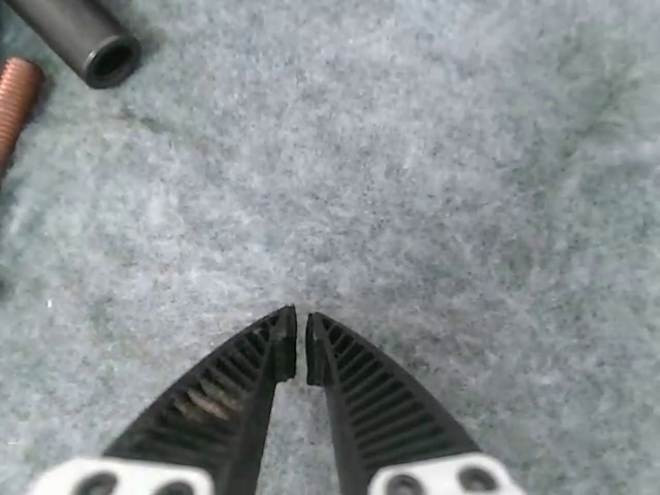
- point (x=357, y=267) observed depth (inches): 5
- point (x=634, y=195) or point (x=275, y=357) farther away: point (x=634, y=195)
- distance from camera to point (x=72, y=391) (inches): 5
